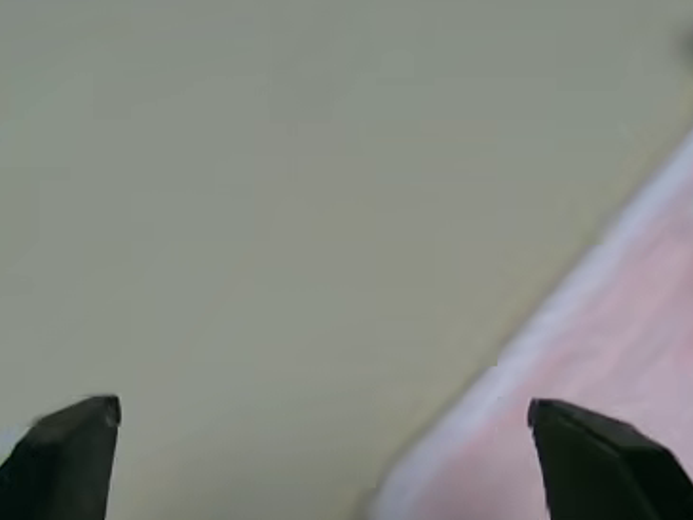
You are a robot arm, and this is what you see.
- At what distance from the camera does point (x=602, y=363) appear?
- It's roughly 0.231 meters from the lens.
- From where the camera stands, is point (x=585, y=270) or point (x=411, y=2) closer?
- It's point (x=585, y=270).
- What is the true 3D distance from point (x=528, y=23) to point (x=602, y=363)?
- The distance is about 0.171 meters.
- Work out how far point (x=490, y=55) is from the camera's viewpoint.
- Maybe 0.332 meters.
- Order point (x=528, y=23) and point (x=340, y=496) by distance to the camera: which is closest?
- It looks like point (x=340, y=496) is nearer.
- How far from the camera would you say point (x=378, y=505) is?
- Point (x=378, y=505) sits about 0.221 meters away.
